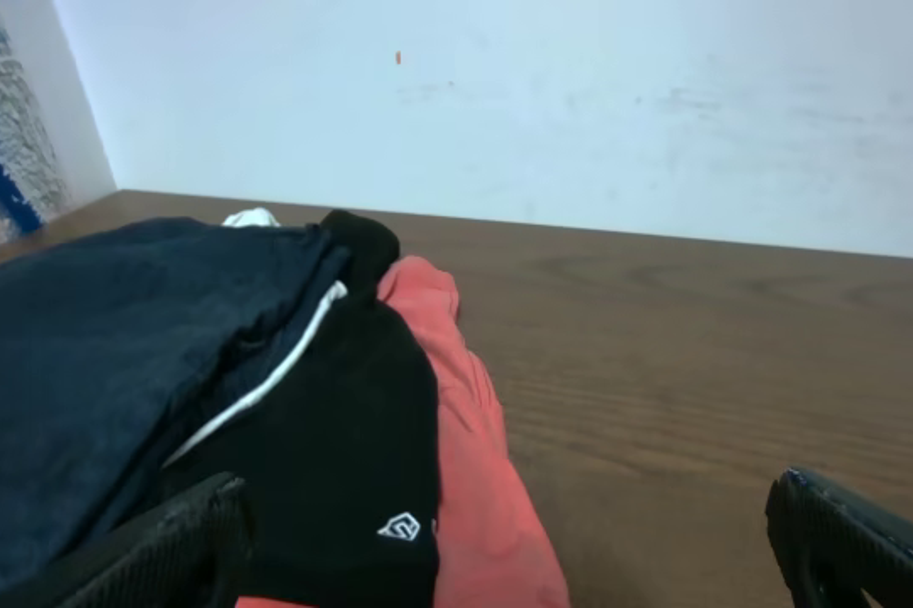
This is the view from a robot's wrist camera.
The arm brings its fingertips to the red fabric seen at <499, 571> by translating the gripper 0.5 cm left, 13.9 cm down and 9.3 cm forward.
